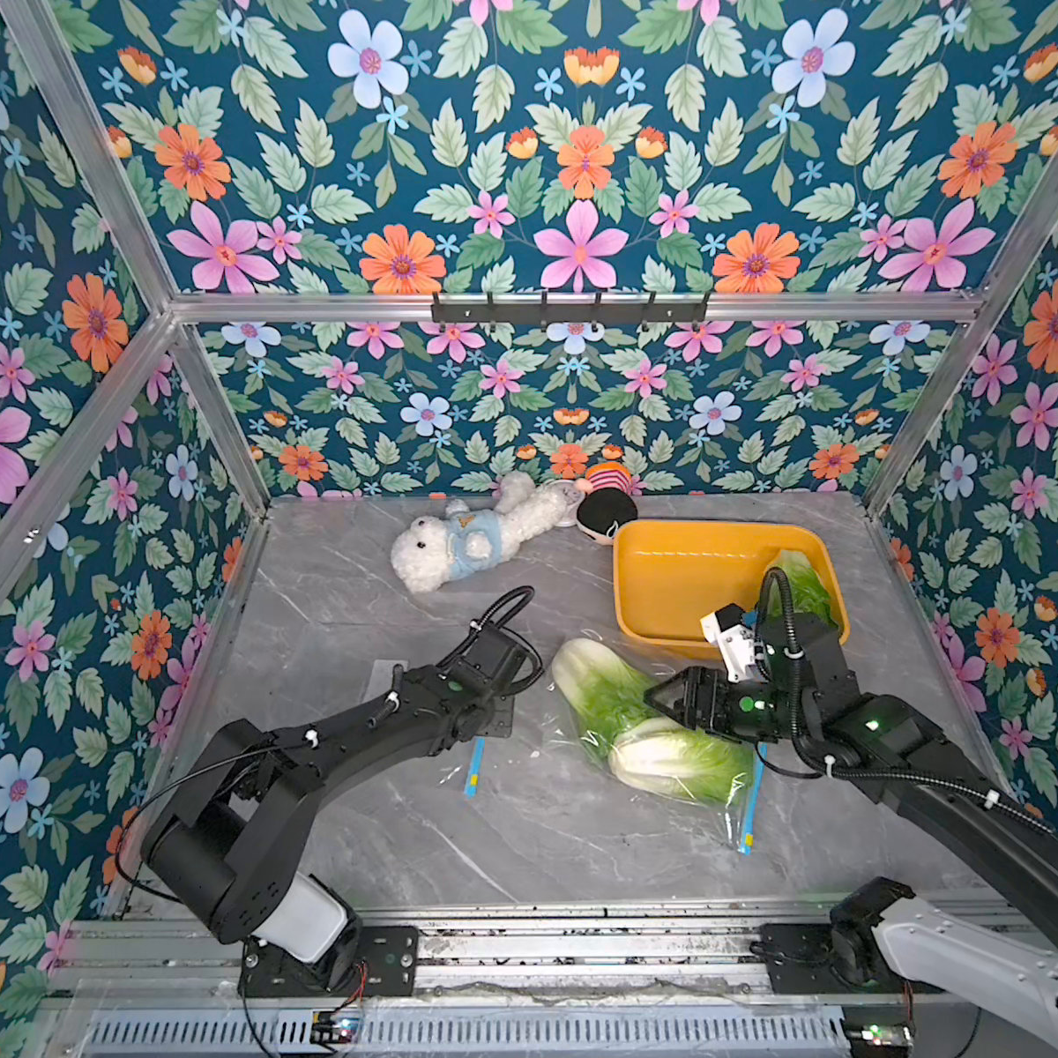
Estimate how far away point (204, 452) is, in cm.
109.1
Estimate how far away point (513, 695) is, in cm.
82.6
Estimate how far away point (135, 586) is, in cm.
91.8
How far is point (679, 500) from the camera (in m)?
1.241
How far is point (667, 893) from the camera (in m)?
0.805
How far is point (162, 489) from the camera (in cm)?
97.2
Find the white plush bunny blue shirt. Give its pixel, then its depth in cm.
(427, 553), 104.0 cm
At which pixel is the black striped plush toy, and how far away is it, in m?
(607, 501), 1.134 m
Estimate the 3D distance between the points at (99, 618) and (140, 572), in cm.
10.9
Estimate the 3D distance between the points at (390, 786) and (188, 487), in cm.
58.6
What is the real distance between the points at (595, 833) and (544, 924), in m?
0.127
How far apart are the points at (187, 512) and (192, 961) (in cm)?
64.0
